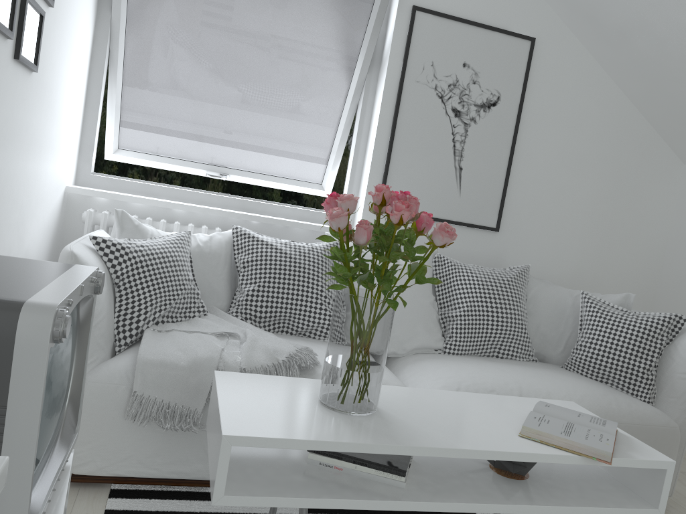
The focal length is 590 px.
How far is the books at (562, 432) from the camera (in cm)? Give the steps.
Edges: (527, 417), (615, 443)
Real span ~ 26.0 cm
Apparent span = sqrt((615 - 527)**2 + (443 - 417)**2) = 92 px
Distance = focal length * real span / apparent span = 590 * 26.0 / 92 = 166.7 cm
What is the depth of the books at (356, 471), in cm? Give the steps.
Edges: (307, 458), (405, 485)
Real span ~ 27.3 cm
Apparent span = sqrt((405 - 307)**2 + (485 - 458)**2) = 102 px
Distance = focal length * real span / apparent span = 590 * 27.3 / 102 = 157.9 cm
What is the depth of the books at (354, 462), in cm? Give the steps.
Edges: (308, 458), (410, 465)
Real span ~ 27.2 cm
Apparent span = sqrt((410 - 308)**2 + (465 - 458)**2) = 102 px
Distance = focal length * real span / apparent span = 590 * 27.2 / 102 = 157.3 cm
